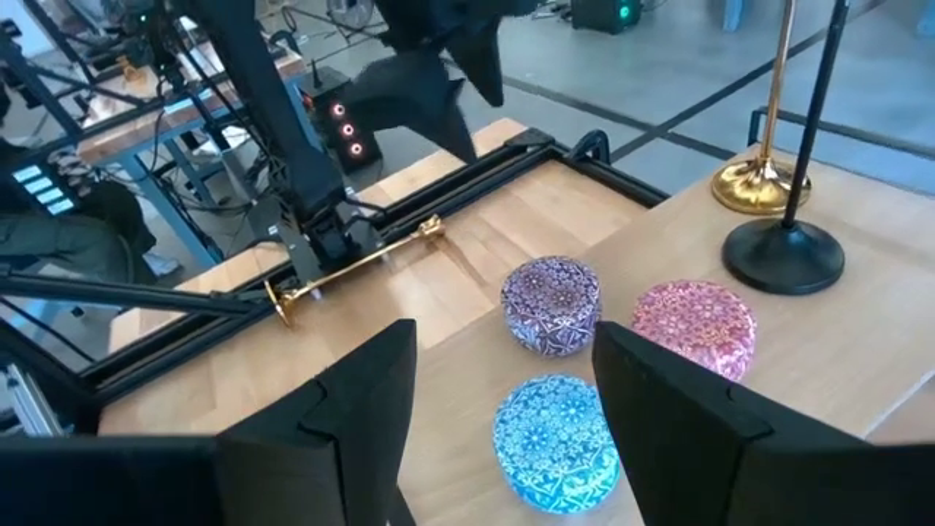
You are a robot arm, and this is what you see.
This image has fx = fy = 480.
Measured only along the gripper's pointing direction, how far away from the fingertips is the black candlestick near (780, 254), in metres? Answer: 0.184m
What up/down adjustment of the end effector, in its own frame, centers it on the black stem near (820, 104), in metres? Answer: up by 0.046m
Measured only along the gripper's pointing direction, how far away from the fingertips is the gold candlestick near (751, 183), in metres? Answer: 0.261m
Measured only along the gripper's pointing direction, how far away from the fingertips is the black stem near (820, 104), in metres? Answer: 0.159m
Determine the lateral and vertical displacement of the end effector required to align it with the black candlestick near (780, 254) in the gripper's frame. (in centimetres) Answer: right by 18.8cm, down by 4.6cm
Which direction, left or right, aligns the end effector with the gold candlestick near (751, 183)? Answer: right
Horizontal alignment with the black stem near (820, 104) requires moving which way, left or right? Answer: right
